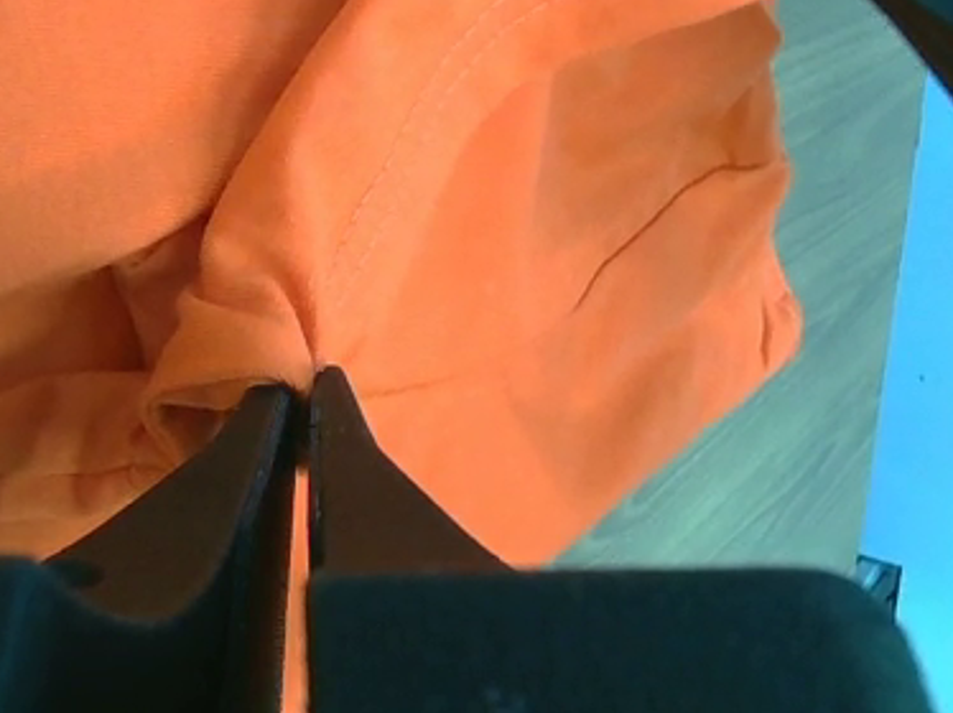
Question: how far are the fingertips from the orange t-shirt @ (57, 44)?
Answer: 6.0 centimetres

